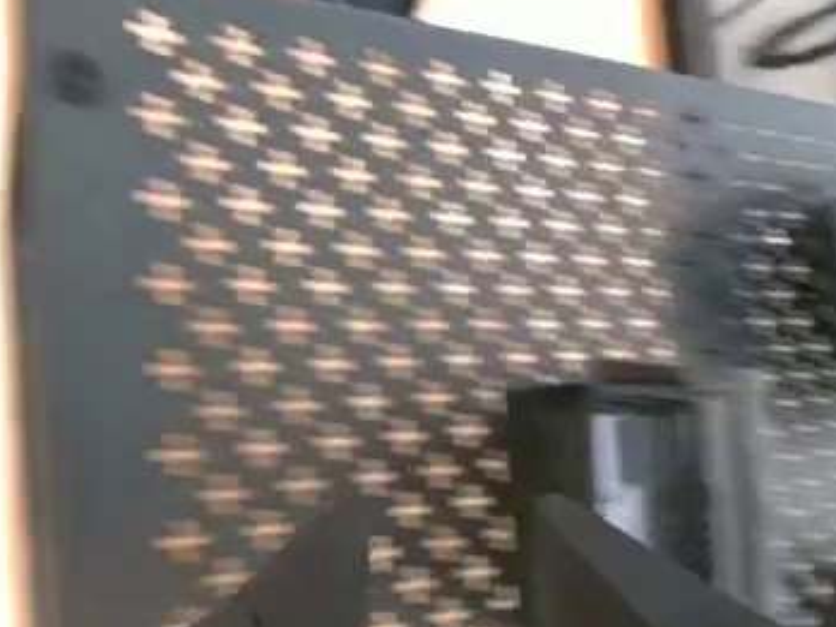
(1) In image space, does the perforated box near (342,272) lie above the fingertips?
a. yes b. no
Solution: a. yes
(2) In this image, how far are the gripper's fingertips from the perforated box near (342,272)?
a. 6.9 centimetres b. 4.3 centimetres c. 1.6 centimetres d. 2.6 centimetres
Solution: a. 6.9 centimetres
